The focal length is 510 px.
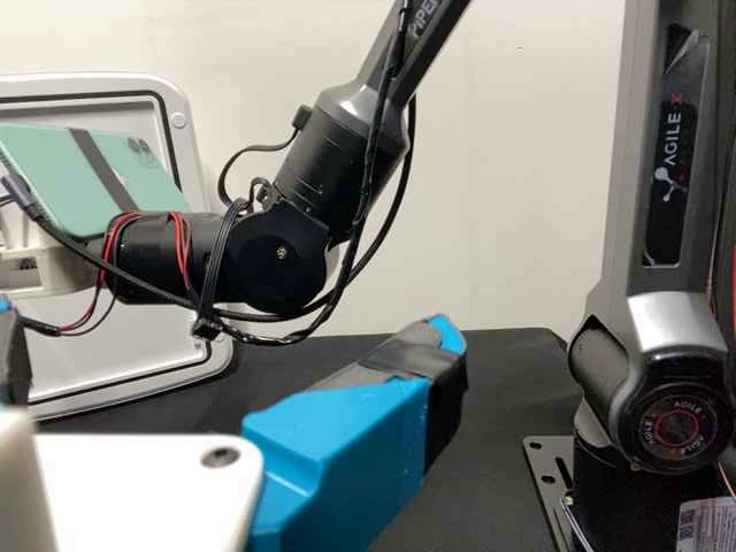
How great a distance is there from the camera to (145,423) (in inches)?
22.55

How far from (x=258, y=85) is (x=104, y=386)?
1.381 ft

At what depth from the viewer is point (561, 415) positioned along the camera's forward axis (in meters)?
0.520

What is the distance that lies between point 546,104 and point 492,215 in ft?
0.518

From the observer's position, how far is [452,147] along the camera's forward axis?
0.699 m

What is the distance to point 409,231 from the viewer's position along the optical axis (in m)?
0.732

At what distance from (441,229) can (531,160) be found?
0.151 m

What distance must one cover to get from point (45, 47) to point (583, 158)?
711mm

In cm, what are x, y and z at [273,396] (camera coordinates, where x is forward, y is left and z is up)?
(60.7, 10.9, -14.0)

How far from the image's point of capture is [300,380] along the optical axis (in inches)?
25.22

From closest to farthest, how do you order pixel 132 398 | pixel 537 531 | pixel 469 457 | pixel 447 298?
1. pixel 537 531
2. pixel 469 457
3. pixel 132 398
4. pixel 447 298

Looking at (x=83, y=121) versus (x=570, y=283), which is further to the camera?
(x=570, y=283)

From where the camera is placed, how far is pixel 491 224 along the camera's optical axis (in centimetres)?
72.7

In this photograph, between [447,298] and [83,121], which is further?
[447,298]

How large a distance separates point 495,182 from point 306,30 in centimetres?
31.6

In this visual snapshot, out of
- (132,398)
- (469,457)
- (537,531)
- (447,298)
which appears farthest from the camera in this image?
(447,298)

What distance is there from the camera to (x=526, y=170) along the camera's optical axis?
2.313ft

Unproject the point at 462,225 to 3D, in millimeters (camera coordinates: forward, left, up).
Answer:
(727, -138, 74)

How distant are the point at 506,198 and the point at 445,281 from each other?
5.65 inches

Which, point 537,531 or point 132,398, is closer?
point 537,531

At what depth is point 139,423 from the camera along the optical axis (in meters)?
0.577

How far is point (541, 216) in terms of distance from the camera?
2.371ft

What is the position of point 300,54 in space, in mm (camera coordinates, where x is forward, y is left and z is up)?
(665, 83, 287)
